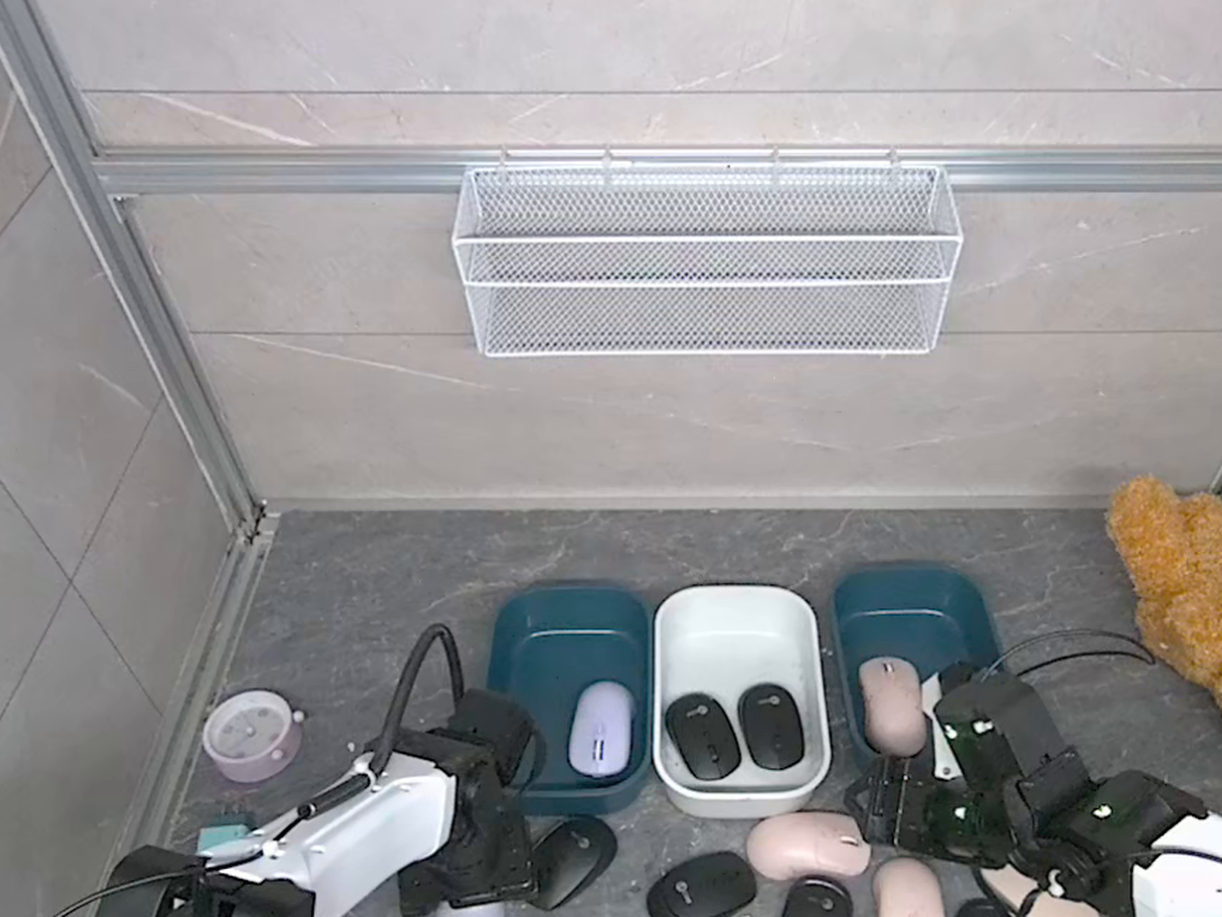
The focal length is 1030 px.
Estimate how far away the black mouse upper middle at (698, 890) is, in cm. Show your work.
Endpoints: (647, 915), (748, 864)
Actual span ≈ 9.9 cm
Span in the image = sqrt((748 - 647)^2 + (915 - 864)^2) = 113 px
Depth = focal length * actual span / span in the image = 1030 * 9.9 / 113 = 90.2 cm
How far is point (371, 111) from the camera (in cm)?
90.4
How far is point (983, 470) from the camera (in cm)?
124.6
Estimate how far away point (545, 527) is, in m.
1.221
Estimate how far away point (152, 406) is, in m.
1.084
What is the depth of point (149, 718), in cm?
108.2
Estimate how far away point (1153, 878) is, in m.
0.560
